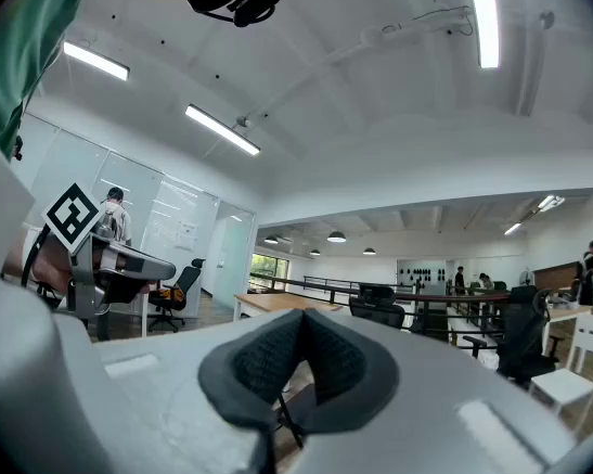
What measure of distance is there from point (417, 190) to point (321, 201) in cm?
160.3

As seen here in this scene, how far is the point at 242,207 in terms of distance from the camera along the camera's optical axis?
11.705 ft

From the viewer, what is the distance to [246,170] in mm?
3653

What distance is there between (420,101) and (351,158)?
60.70 inches

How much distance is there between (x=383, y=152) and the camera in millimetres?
2252

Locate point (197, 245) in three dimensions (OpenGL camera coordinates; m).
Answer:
(-1.874, -0.179, -2.847)

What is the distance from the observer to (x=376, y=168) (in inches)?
90.12

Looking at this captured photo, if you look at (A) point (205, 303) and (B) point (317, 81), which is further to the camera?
(A) point (205, 303)

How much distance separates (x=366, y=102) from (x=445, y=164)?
1.570 metres

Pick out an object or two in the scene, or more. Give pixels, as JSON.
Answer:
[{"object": "thin dark chair leg", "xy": [286, 414]}]

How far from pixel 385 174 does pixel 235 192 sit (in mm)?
3014

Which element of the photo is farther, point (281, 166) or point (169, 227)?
point (281, 166)

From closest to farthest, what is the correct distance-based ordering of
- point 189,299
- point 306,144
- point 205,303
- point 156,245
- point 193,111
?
point 193,111 → point 156,245 → point 189,299 → point 306,144 → point 205,303

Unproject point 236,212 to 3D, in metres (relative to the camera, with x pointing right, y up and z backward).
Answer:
(-1.408, 0.578, -3.688)

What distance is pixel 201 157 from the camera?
9.431 feet

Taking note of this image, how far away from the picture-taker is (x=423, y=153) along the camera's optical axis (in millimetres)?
1814

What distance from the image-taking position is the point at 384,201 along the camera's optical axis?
2.119 meters

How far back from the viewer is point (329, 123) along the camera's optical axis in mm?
2612
